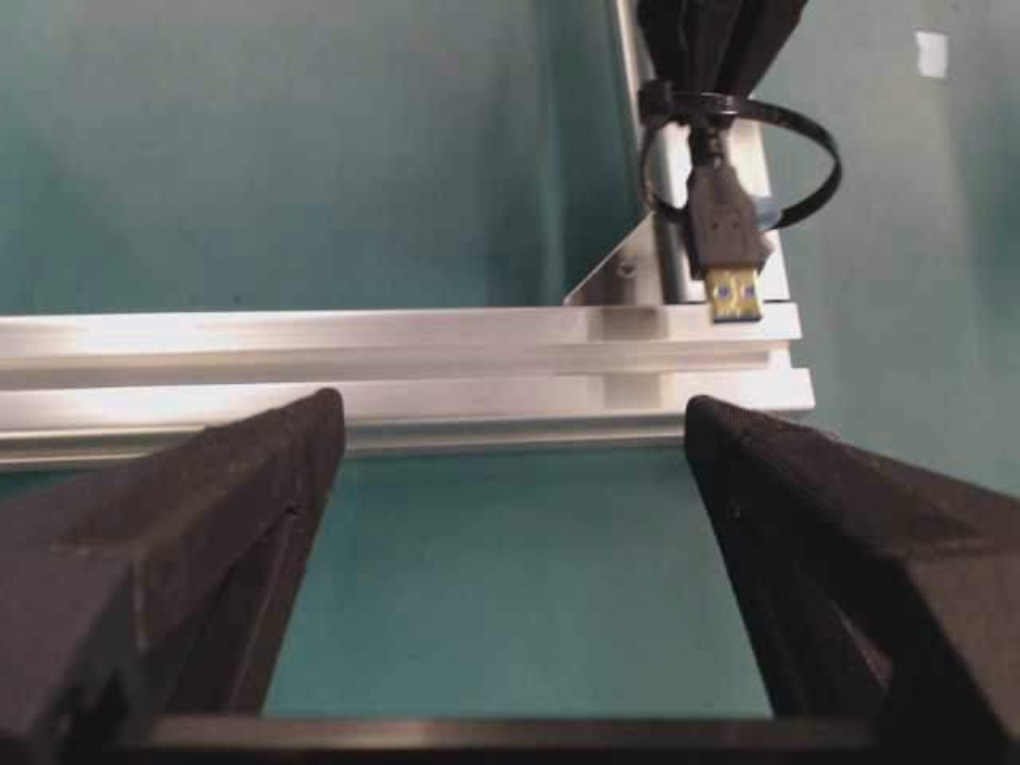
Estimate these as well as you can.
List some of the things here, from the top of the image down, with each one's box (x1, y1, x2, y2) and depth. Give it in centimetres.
black cable tie: [639, 80, 843, 230], 20.9 cm
silver metal bracket: [564, 123, 790, 306], 27.1 cm
black USB connector: [682, 126, 770, 322], 23.0 cm
silver aluminum rail: [0, 304, 814, 469], 23.1 cm

